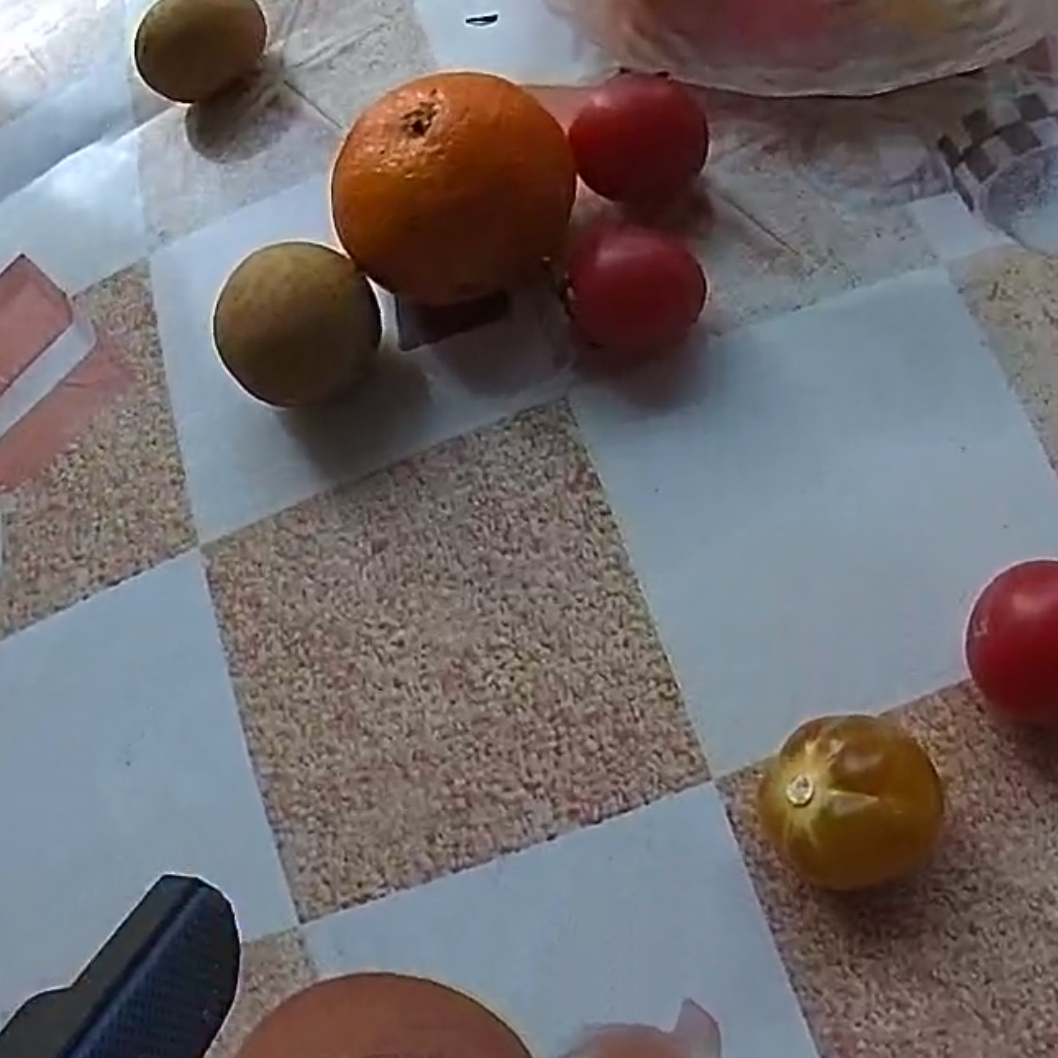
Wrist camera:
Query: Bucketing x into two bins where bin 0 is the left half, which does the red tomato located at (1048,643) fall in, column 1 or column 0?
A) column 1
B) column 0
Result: A
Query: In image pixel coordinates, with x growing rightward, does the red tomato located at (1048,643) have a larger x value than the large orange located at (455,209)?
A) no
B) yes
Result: B
